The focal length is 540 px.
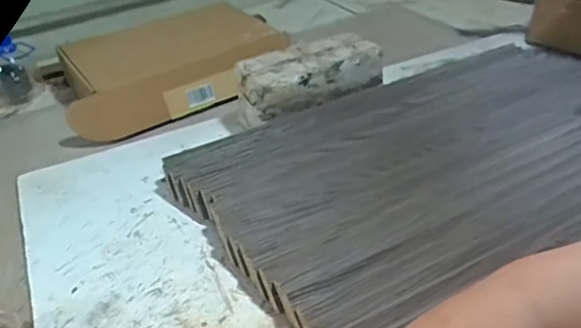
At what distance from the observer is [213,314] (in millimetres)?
572

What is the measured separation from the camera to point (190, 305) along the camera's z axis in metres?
0.586

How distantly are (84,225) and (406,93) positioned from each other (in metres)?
0.503

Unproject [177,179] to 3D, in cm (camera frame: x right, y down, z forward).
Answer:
(-15.3, 2.1, 73.0)

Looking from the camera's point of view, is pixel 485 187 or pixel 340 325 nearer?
pixel 340 325

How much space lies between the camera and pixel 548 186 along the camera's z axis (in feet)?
2.097

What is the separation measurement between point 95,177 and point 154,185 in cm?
9.8

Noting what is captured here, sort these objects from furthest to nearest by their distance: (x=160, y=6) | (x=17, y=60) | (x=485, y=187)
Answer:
(x=160, y=6)
(x=17, y=60)
(x=485, y=187)

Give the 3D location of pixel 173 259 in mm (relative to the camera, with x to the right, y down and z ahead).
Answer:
(-141, 116, 648)

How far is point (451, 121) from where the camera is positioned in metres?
0.793

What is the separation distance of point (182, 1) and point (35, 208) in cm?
76.6

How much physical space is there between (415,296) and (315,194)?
195 millimetres

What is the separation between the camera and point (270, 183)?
2.243 feet

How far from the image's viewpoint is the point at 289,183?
0.687 m

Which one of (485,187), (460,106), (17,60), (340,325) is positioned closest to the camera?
(340,325)

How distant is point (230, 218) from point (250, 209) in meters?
0.026

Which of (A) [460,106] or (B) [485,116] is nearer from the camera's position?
(B) [485,116]

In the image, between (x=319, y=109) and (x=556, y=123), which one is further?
(x=319, y=109)

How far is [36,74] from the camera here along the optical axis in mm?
1137

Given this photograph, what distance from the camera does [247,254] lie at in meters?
0.586

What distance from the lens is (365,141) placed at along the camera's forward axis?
755mm

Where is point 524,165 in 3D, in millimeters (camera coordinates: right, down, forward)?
(291, 2, 667)

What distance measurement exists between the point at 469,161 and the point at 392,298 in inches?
10.13
